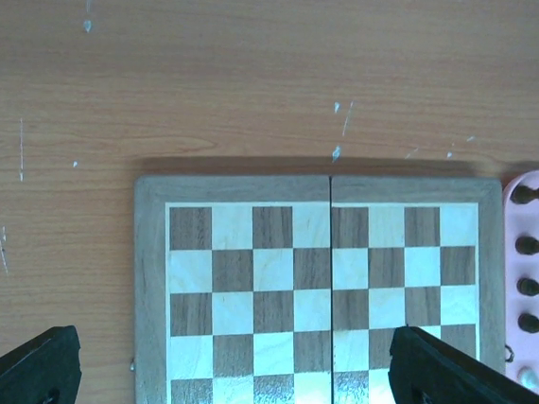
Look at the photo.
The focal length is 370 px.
With 40 cm more along my pointing direction, would I still be short of the pink tray located at <521, 218>?
A) No
B) Yes
-> A
How far from the camera would you say the board located at <291, 277> is?
A) 27.1 cm
B) 42.5 cm
-> A
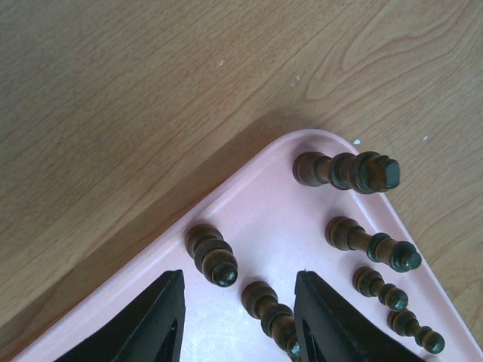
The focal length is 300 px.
With 3.8 cm more along my pointing direction, would I still be short of the pink tray located at <272, 219>?
A) Yes
B) No
-> A
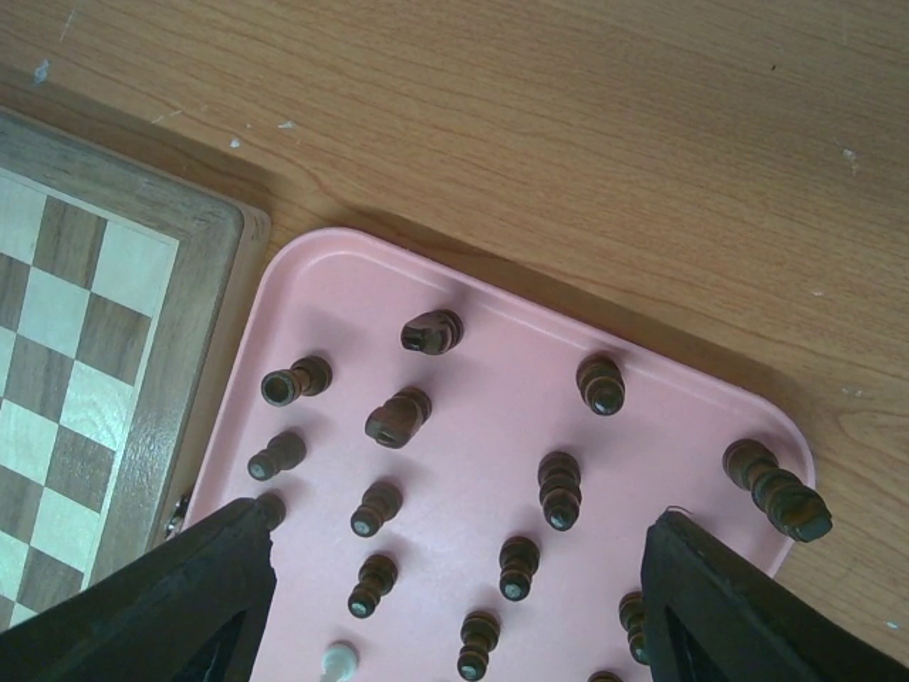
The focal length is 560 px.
With 9 cm more along my pointing direction, would I still be short of the pink tray located at <338, 294>?
A) Yes
B) No
-> A
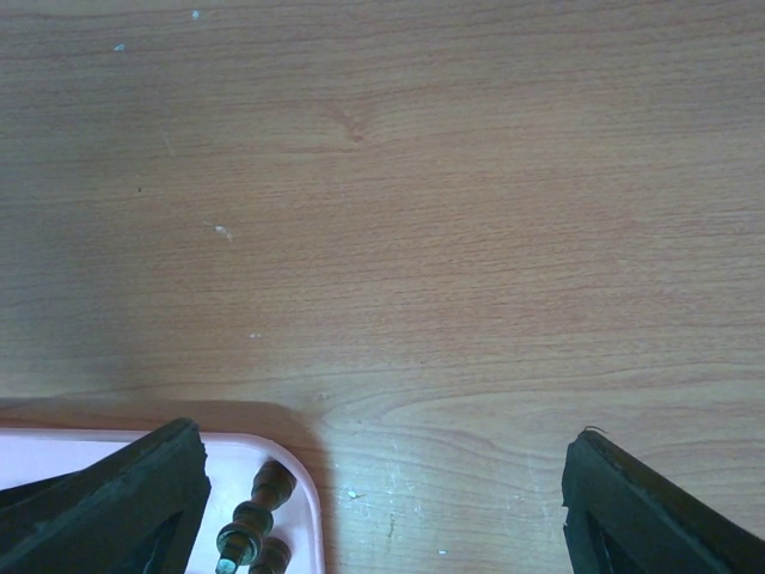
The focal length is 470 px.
With 18 cm more along my pointing direction, would I still be short of the pink tray located at <32, 455>?
A) Yes
B) No
-> B
